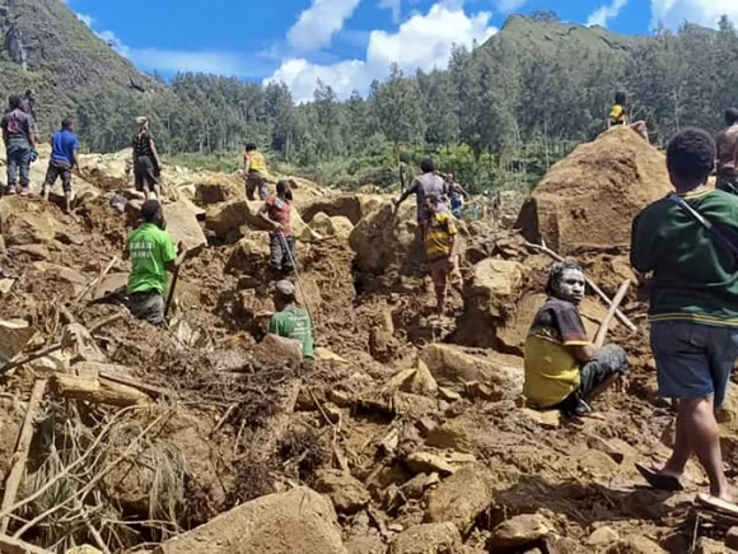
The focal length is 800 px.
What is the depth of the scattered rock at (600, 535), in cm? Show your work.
Edges: (585, 542), (618, 533)
True size ≈ 12.9 cm
Size in the image = sqrt((618 - 585)^2 + (542 - 533)^2) = 34 px
Distance from the camera = focal length * true size / size in the image = 800 * 12.9 / 34 = 303.5 cm
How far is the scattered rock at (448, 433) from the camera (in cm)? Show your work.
Edges: (425, 438), (471, 438)
True size ≈ 23.1 cm
Size in the image = 471 - 425 = 46 px
Distance from the camera = focal length * true size / size in the image = 800 * 23.1 / 46 = 401.7 cm
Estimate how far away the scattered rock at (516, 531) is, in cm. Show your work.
Edges: (487, 544), (552, 525)
True size ≈ 26.1 cm
Size in the image = sqrt((552 - 487)^2 + (544 - 525)^2) = 68 px
Distance from the camera = focal length * true size / size in the image = 800 * 26.1 / 68 = 307.1 cm
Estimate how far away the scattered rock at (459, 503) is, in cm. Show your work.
Edges: (478, 463), (426, 522)
True size ≈ 32.9 cm
Size in the image = sqrt((478 - 426)^2 + (522 - 463)^2) = 79 px
Distance from the camera = focal length * true size / size in the image = 800 * 32.9 / 79 = 333.2 cm
